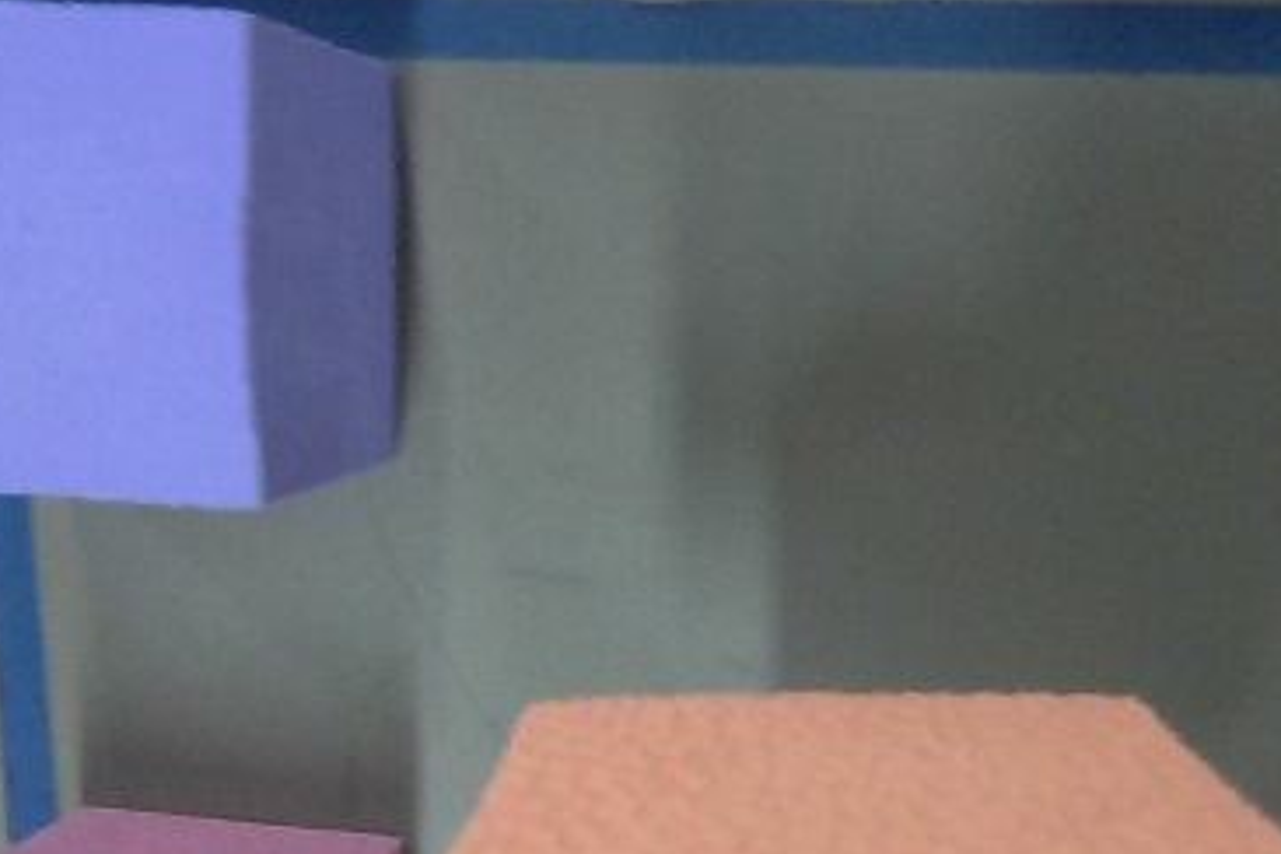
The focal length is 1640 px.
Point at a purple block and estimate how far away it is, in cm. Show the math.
Location: (110, 222)
Opposite edges: (94, 8), (94, 498)
Size in the image = 498 - 8 = 490 px
Actual size: about 5.9 cm
Distance = focal length * actual size / size in the image = 1640 * 5.9 / 490 = 19.7 cm
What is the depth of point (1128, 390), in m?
0.253
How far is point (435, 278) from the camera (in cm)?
26.2
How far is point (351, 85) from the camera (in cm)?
23.4
